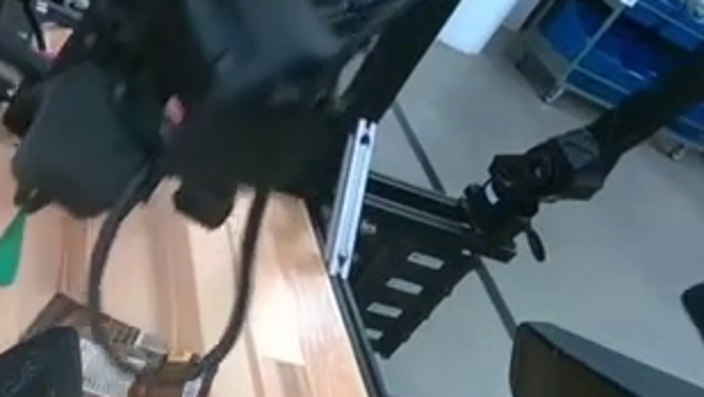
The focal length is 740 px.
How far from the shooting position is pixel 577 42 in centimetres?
496.7

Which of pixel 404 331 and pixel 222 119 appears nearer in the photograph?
pixel 222 119

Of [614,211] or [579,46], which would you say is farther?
[579,46]

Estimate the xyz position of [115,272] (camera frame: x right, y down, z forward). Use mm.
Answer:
(-179, 56, 537)

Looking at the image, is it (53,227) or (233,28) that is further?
(53,227)

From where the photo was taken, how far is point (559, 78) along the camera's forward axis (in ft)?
16.349

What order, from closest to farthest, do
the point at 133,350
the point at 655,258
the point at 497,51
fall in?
the point at 133,350 → the point at 655,258 → the point at 497,51

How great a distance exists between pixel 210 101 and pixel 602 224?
3.869 meters

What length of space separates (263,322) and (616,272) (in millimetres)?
3192

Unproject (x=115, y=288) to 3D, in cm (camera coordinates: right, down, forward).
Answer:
(-17.5, 6.6, 52.4)

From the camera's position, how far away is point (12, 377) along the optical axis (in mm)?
79

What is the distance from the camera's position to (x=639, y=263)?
3744 mm

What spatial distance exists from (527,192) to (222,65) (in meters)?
0.634

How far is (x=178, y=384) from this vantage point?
450mm

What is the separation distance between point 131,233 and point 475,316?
2.107 meters

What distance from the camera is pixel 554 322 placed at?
282.5cm

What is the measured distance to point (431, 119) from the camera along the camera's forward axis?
384.2 cm

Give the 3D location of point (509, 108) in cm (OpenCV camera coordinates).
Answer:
(92.6, -53.9, 468.5)

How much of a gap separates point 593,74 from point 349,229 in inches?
182.24

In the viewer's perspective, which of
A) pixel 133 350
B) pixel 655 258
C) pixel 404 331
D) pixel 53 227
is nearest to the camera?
pixel 133 350

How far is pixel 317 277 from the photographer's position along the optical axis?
2.236 feet

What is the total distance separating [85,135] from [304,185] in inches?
18.60

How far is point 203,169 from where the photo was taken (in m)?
0.287
